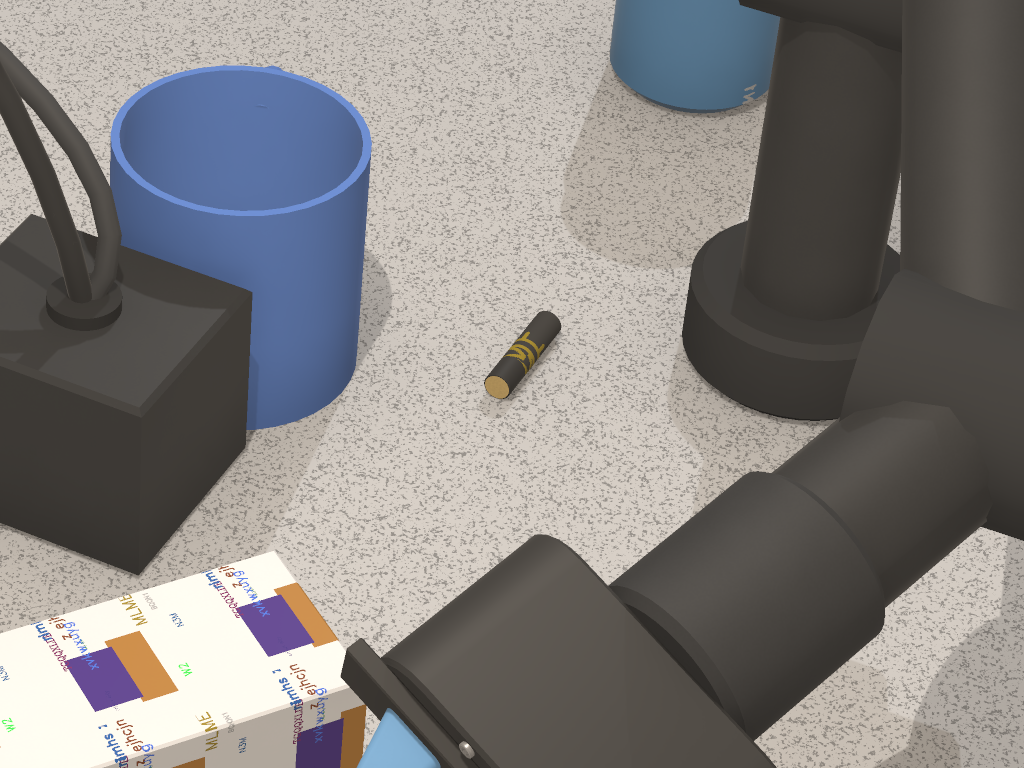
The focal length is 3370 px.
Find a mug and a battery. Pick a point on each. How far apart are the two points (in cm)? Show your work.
Mug: pixel (265, 254), depth ~ 113.6 cm
Battery: pixel (522, 355), depth ~ 121.3 cm
Gap in the image plane ~ 9.3 cm
Depth gap = 121.3 - 113.6 = 7.7 cm
Total distance = sqrt(gap in the image plane**2 + depth gap**2) = sqrt(9.3**2 + 7.7**2) = 12.1 cm
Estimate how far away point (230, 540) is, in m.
1.138
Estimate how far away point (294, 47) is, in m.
1.372
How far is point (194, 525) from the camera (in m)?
1.142
